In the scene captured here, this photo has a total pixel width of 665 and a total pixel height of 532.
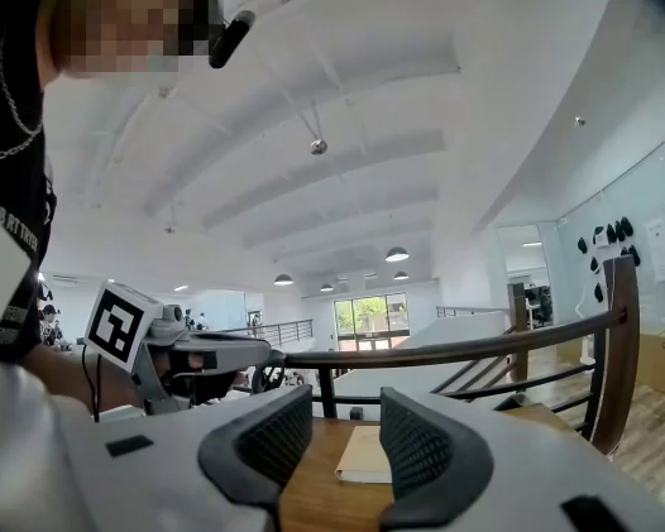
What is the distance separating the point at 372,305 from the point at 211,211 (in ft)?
16.056

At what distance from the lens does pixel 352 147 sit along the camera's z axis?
281.2cm

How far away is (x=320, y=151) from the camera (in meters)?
1.832

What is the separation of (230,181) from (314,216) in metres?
2.044

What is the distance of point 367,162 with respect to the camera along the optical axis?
9.937 ft

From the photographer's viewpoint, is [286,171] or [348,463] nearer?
[348,463]

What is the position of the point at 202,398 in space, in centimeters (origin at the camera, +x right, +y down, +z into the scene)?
(-15.8, 15.2, 17.2)

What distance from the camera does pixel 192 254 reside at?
4.602 meters

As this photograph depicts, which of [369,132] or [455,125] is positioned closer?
[455,125]

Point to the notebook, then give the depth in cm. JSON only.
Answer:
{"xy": [366, 455], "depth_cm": 37.5}

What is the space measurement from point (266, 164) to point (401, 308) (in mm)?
4954

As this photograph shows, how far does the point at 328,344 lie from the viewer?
5564mm

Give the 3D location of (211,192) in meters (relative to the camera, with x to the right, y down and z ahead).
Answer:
(-2.330, -1.454, 3.343)

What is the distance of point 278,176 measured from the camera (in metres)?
3.276

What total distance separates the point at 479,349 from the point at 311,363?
71.7cm

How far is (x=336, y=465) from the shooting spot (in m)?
0.383

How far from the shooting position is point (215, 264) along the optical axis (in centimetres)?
490.0

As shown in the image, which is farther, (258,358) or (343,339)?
(343,339)

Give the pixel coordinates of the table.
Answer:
(310, 503)
